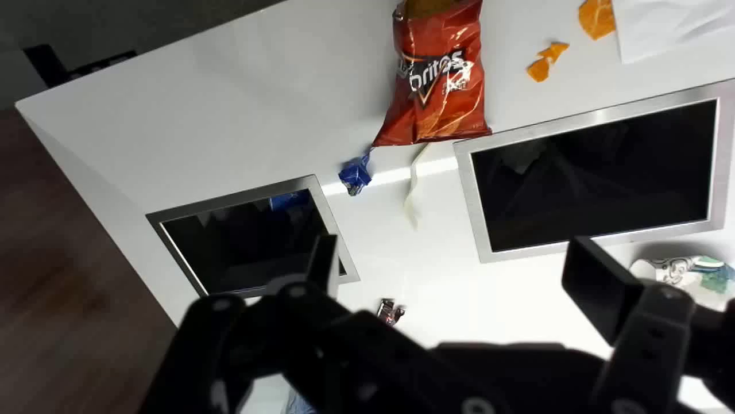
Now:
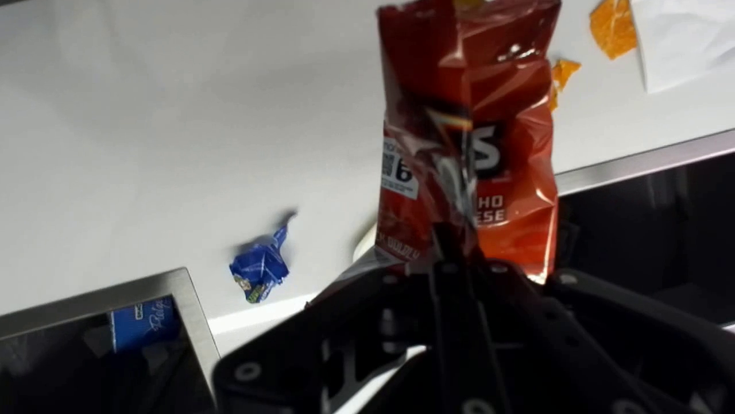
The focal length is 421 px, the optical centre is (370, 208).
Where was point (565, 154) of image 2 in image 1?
[549, 107]
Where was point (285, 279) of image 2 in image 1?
[369, 183]
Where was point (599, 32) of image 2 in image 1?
[585, 20]
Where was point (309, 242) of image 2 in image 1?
[383, 161]
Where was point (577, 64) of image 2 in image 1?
[566, 45]
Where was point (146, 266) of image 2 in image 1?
[293, 172]
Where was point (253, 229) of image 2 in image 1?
[351, 153]
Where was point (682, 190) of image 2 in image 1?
[647, 130]
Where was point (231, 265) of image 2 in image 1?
[339, 174]
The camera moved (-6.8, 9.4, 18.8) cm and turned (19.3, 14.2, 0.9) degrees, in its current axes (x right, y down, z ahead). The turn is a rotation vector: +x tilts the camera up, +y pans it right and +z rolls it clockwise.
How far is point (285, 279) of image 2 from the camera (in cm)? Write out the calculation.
Same point in image 1: (369, 183)
Lens distortion: small
Without the rotation = (369, 183) rotated by (-19.3, -14.2, -0.9) degrees = (260, 331)
Parallax in y = 331 - 279 = 52 px
Pixels from centre = 331 - 208 = 123 px
Depth = (focal length * move down - pixels from centre * move ahead) / parallax = (421 * 9.4 - 123 * 18.8) / 52 = (3957.4 - 2312.4) / 52 = 1645 / 52 = 31.6 cm
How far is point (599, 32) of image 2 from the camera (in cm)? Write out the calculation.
Same point in image 1: (585, 20)
Lens distortion: small
Without the rotation = (585, 20) rotated by (-19.3, -14.2, -0.9) degrees = (453, 180)
Parallax in y = 180 - 32 = 148 px
Pixels from centre = 180 - 208 = -28 px
Depth = (focal length * move down - pixels from centre * move ahead) / parallax = (421 * 9.4 - (-28) * 18.8) / 148 = (3957.4 - (-526.4)) / 148 = 4483.8 / 148 = 30.3 cm
